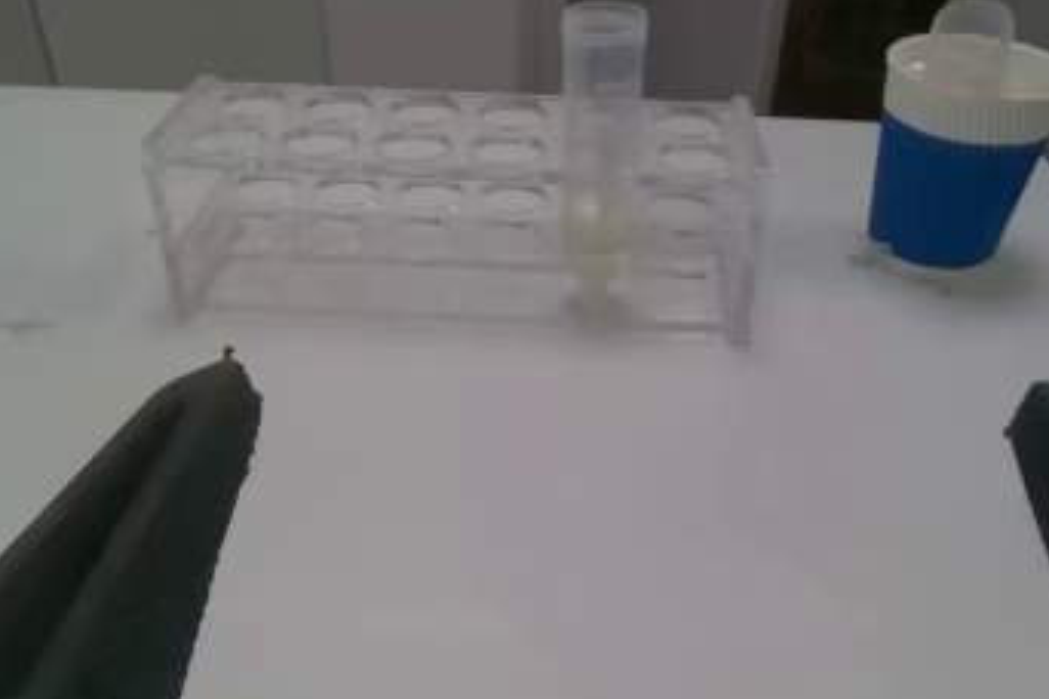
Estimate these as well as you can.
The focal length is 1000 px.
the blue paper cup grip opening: 0.064 m
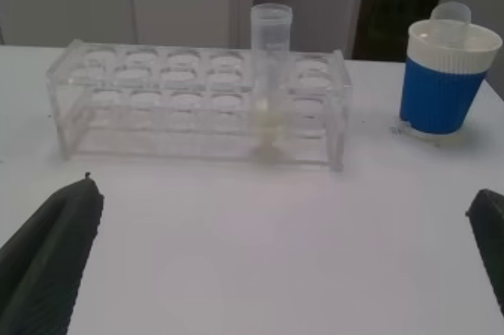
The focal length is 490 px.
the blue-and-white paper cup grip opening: 0.062 m
